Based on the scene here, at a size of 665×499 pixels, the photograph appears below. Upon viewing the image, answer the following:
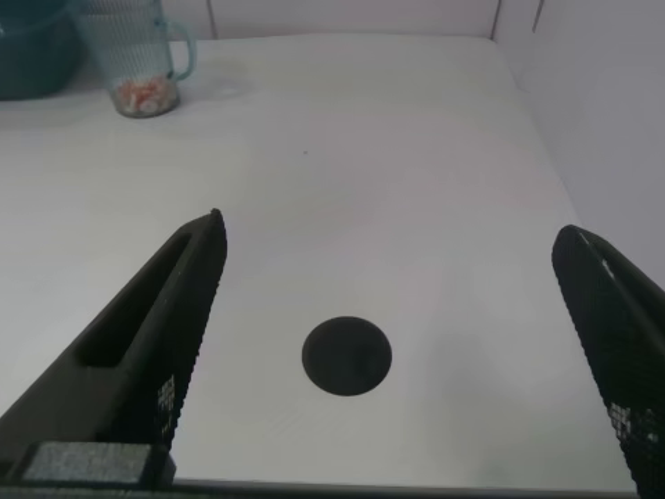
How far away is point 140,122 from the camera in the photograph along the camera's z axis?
1.625ft

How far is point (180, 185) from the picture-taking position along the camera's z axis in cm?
42.0

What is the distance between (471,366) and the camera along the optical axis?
29.0 cm

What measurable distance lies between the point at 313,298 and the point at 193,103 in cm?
31.7

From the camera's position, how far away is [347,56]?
23.96 inches

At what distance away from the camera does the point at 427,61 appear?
0.60 metres

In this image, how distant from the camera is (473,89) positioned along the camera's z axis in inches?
21.41

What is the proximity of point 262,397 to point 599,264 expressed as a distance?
0.731 ft

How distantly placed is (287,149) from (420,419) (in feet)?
0.97

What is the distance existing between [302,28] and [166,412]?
665 millimetres

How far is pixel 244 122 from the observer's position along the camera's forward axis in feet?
1.62

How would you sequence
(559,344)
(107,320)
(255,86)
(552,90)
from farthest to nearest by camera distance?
(255,86) > (552,90) > (559,344) > (107,320)

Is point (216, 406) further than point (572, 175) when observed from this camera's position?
No

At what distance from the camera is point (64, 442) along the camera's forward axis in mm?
65

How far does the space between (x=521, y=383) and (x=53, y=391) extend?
0.896 ft

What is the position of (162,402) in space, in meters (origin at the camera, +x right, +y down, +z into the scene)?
(-0.032, 0.029, 0.086)

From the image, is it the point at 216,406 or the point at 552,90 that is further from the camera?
the point at 552,90

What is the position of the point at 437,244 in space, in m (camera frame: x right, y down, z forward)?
(0.086, -0.004, 0.366)

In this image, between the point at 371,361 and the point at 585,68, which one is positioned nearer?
the point at 371,361

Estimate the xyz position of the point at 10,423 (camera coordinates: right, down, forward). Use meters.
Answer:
(-0.049, 0.026, 0.069)

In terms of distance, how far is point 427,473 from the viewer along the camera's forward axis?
0.24 m

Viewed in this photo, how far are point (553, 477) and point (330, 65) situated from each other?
519mm

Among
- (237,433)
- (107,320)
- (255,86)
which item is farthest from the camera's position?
(255,86)
